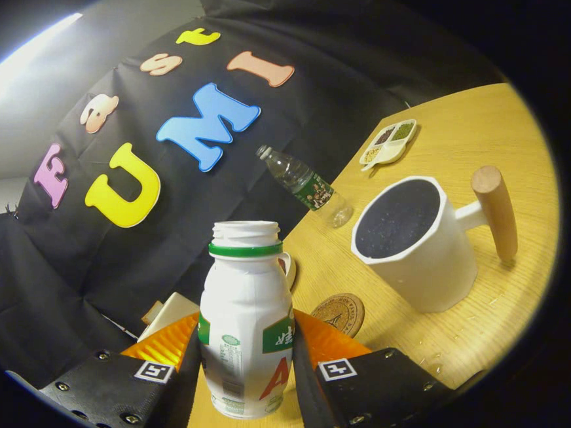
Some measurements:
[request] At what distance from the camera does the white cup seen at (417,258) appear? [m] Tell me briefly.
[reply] It's 0.095 m away.
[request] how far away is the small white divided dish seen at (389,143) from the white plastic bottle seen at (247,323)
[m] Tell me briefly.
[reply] Around 0.525 m.
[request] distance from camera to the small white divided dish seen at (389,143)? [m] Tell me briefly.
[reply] Maybe 0.454 m.
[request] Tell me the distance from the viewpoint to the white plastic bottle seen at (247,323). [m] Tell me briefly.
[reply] Estimated at 0.083 m.
